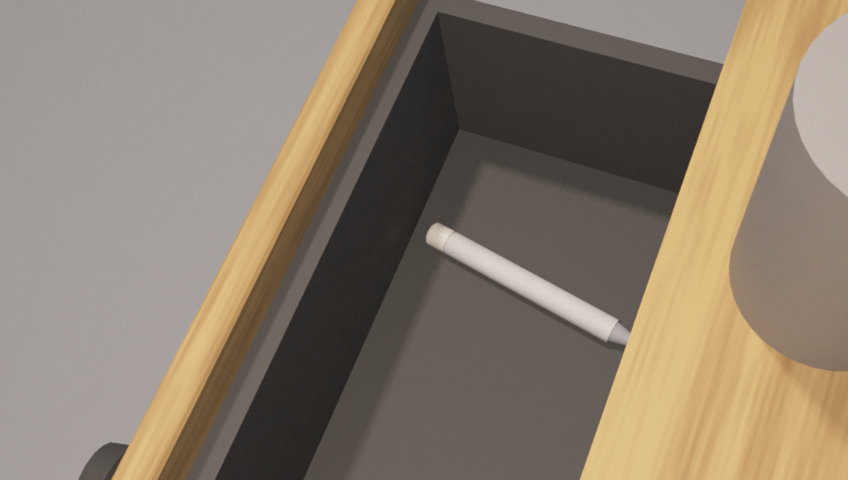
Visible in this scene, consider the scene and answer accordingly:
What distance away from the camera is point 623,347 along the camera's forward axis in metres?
0.368

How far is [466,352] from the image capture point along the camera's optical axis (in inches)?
14.74

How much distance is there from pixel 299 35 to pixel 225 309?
1.655 feet

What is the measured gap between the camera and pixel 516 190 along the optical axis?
39.9 cm

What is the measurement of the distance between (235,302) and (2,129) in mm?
548

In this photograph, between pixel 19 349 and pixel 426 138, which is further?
pixel 19 349

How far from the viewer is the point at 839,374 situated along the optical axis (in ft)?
0.789

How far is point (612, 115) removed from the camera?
358 mm

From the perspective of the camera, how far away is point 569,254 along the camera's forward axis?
1.264 ft

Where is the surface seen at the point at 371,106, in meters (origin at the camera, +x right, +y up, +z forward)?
(-0.017, 0.044, 0.331)

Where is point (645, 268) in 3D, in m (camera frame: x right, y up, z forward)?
(0.083, -0.011, 0.379)

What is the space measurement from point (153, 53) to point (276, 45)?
0.096 metres

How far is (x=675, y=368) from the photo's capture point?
0.246 metres

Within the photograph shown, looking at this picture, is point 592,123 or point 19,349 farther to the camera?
point 19,349

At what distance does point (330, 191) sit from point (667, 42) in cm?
46.2

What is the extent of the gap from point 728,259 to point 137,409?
0.487 m

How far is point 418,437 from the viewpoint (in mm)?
364

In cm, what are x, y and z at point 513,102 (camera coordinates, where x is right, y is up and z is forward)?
(3.3, 5.1, 37.7)

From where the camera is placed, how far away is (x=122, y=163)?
0.732 metres

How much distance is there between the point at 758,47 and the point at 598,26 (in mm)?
462

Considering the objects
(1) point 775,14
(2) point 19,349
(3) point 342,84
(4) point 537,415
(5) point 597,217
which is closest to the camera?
(1) point 775,14

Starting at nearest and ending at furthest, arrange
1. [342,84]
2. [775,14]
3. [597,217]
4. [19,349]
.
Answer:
[775,14] → [342,84] → [597,217] → [19,349]
